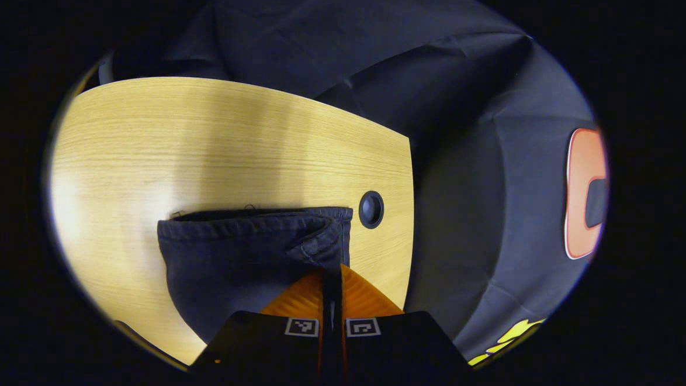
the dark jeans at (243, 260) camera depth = 12.5 centimetres.
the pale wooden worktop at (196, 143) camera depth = 11.5 centimetres.
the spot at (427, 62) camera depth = 28.7 centimetres.
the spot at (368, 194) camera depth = 25.8 centimetres.
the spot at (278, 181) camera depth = 17.1 centimetres.
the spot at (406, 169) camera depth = 35.0 centimetres.
